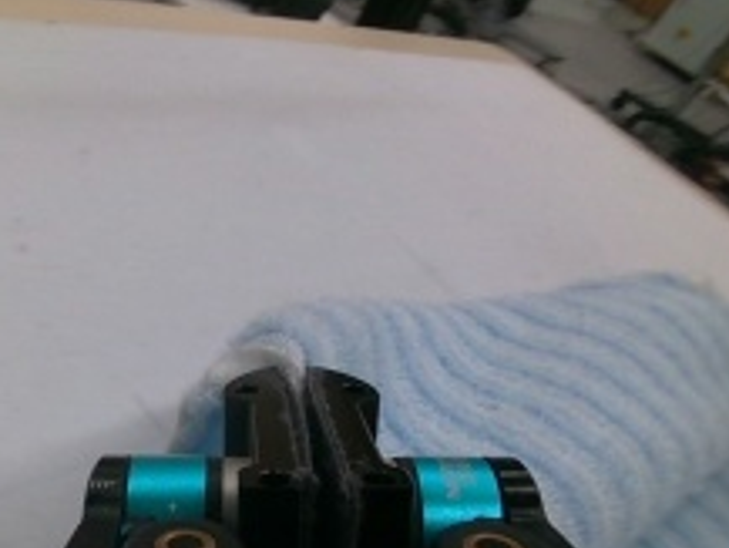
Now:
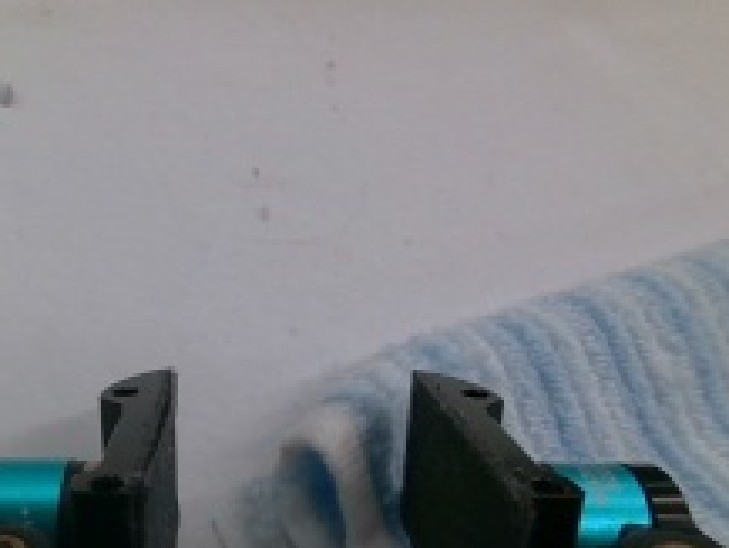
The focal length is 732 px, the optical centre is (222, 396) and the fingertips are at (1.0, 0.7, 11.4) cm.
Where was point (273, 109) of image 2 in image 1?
[37, 180]
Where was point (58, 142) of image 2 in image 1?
out of view
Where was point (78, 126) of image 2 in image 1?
out of view
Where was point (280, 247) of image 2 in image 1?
[35, 270]
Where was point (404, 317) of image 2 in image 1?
[133, 322]
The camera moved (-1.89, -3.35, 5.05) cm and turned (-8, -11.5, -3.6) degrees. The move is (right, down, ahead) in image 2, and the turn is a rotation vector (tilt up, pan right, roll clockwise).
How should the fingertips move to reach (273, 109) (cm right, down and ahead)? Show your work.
In image 1: (37, 180)
Lens distortion: small
With the camera's turn undone = (37, 180) rotated by (8, 11.5, 3.6) degrees = (200, 64)
Shift in x = 200 - 273 = -73 px
Pixels from centre = 200 - 222 = -22 px
Depth = (focal length * move right - pixels from centre * move ahead) / shift = (732 * (-1.89) - (-22) * 5.05) / (-73) = (-1383.48 - (-111.1)) / (-73) = -1272.38 / (-73) = 17.4 cm
Right of the camera = (x - centre x) * depth / focal length = (273 - 222) * 17.4 / 732 = 1.2 cm
Down from the camera = (y - centre y) * depth / focal length = (109 - 396) * 17.4 / 732 = -6.8 cm
Offset = (right, down, depth) - fingertips = (1.2, -6.8, 17.4) - (1.0, 0.7, 11.4) = (0.2, -7.5, 6.0) cm
Between the fingers? no
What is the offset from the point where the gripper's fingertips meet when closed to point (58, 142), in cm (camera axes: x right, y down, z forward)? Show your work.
In image 1: out of view, so can't triangulate
Depth: about 14.7 cm
Right of the camera = (x - centre x) * depth / focal length = (58 - 222) * 14.7 / 732 = -3.3 cm
Down from the camera = (y - centre y) * depth / focal length = (142 - 396) * 14.7 / 732 = -5.1 cm
Offset = (right, down, depth) - fingertips = (-3.3, -5.1, 14.7) - (1.0, 0.7, 11.4) = (-4.3, -5.8, 3.3) cm
Between the fingers? no
